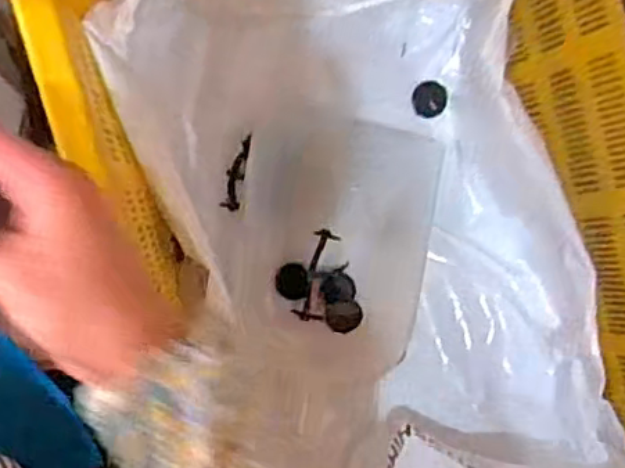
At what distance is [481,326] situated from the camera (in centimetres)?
84.6

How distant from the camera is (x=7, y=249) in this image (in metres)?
0.314

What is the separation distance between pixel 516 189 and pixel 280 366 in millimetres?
281

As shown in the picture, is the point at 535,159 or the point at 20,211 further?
the point at 535,159

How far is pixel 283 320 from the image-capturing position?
2.532 ft

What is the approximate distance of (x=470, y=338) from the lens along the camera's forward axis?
0.848 metres

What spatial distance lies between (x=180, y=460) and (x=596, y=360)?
1.875ft

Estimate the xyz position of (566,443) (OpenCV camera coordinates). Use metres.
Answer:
(0.242, 0.203, 0.791)

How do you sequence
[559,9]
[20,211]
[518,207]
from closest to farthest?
1. [20,211]
2. [559,9]
3. [518,207]

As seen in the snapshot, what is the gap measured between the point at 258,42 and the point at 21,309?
0.481 meters

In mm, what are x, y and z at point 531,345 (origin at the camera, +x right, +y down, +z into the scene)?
(219, 114, 836)

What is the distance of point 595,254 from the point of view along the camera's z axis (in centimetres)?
76.6

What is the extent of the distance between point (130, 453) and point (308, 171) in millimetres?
480

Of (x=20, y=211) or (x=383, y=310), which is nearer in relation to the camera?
(x=20, y=211)

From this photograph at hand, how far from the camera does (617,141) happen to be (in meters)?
0.706

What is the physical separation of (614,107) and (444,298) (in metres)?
0.251

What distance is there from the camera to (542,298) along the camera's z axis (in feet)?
2.686

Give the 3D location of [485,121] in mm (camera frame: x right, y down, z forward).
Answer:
(161, -105, 789)

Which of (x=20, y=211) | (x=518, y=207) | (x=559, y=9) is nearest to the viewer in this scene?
(x=20, y=211)

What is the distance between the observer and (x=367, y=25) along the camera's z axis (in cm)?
82.1

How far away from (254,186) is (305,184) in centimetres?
5.3

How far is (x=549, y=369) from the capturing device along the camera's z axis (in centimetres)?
83.2
